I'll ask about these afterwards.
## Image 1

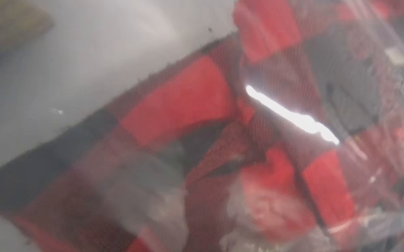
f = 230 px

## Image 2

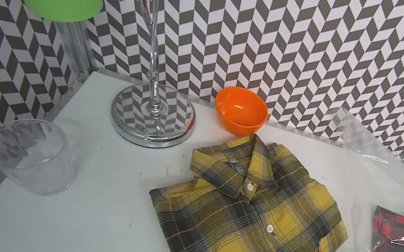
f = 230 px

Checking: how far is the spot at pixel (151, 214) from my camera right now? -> 382 mm.
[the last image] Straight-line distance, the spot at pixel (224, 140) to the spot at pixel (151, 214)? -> 197 mm.
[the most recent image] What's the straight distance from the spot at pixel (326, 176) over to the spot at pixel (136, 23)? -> 493 mm.
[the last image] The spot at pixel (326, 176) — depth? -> 487 mm.
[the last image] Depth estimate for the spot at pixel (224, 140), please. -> 493 mm.
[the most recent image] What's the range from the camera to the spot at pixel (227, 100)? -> 510 mm.
